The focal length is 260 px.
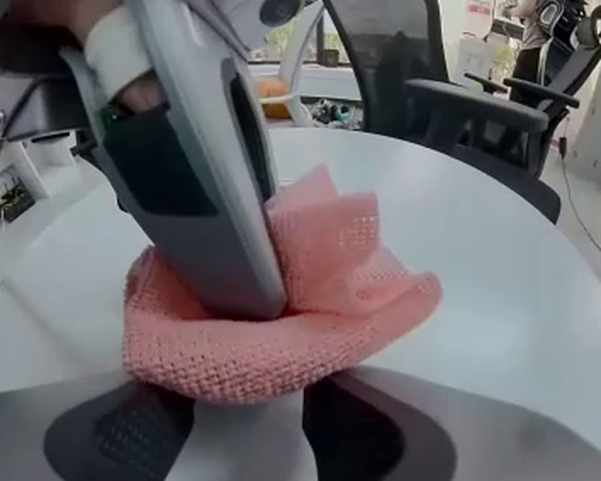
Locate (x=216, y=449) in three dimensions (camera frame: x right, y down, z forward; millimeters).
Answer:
(-32, 91, 89)

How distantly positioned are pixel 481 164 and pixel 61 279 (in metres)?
0.99

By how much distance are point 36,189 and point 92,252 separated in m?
2.09

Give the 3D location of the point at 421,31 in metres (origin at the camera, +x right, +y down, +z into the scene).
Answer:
(0.405, -0.637, 0.648)

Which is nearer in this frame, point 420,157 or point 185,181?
point 185,181

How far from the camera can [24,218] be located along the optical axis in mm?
1174

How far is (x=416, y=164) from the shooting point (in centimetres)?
25.7

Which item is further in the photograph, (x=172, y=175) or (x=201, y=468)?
(x=201, y=468)

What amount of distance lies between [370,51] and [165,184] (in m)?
0.75

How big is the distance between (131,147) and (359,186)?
199 mm

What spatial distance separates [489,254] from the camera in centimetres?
17.3

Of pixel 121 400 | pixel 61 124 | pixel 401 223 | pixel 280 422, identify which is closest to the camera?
pixel 121 400

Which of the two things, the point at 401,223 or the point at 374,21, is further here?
the point at 374,21

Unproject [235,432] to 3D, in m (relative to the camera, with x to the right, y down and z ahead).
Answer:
(-0.026, 0.085, 0.095)

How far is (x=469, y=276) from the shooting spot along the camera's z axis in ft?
0.52

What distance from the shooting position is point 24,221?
1.15 metres

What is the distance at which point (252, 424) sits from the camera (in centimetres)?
9.9

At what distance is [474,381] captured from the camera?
113 mm

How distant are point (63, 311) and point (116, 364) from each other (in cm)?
6.5

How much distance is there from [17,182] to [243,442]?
2.36 m

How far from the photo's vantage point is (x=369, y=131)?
0.65 metres

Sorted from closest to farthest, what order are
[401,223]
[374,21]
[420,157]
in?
[401,223], [420,157], [374,21]

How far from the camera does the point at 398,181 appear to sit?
0.23 metres
